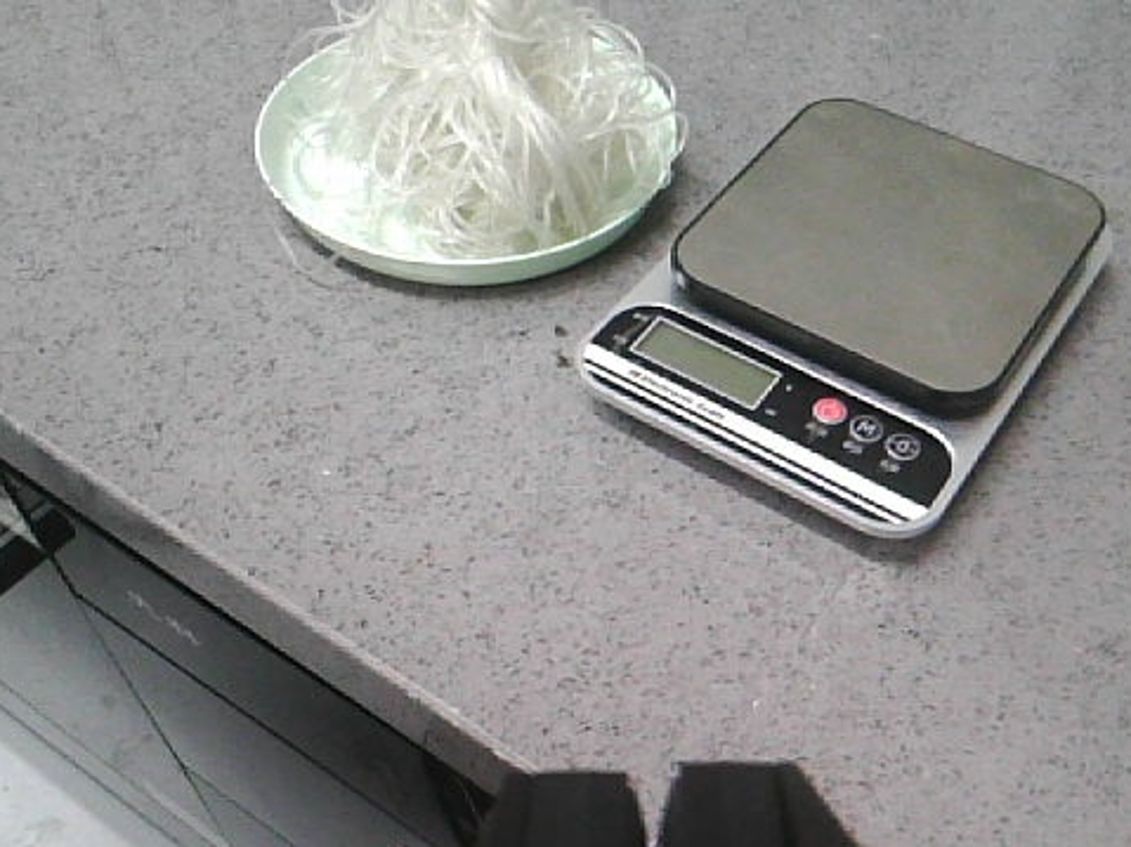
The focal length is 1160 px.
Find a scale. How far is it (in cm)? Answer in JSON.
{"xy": [839, 331], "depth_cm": 42.3}
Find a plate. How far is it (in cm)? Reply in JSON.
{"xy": [310, 178], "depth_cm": 49.8}
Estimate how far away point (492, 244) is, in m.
0.47
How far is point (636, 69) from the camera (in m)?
0.52
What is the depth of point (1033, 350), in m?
0.44
